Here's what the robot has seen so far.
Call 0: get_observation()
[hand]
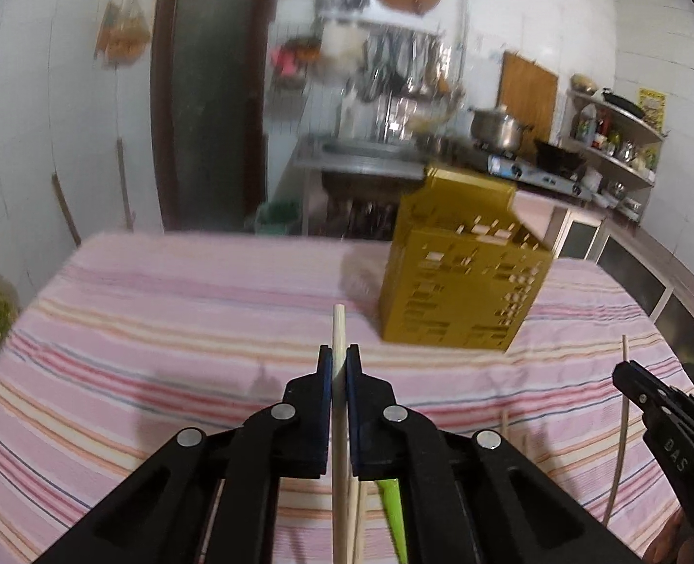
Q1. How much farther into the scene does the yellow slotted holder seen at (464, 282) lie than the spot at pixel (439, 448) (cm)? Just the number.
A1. 19.8

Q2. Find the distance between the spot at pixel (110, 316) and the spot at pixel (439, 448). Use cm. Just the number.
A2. 35.1

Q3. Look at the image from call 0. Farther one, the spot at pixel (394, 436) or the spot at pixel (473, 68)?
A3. spot at pixel (473, 68)

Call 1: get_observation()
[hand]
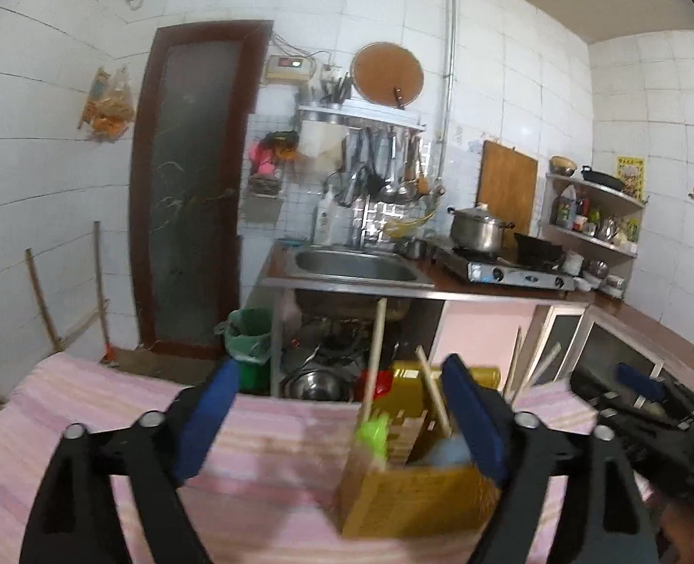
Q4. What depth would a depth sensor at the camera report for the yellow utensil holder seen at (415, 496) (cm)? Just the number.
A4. 18.2

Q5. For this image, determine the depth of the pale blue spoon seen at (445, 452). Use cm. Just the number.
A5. 20.7

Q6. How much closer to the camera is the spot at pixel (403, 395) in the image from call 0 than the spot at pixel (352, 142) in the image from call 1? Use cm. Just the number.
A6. 102.0

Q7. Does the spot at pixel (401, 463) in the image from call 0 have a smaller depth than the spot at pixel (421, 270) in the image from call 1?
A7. Yes.

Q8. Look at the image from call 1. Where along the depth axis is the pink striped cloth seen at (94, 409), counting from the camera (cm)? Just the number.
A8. 26.2

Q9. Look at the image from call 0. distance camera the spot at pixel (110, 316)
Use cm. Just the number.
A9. 26.1

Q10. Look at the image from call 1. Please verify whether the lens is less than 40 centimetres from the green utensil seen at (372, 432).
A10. Yes.

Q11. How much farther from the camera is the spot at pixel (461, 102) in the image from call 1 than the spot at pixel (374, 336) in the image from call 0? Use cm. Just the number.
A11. 101.0

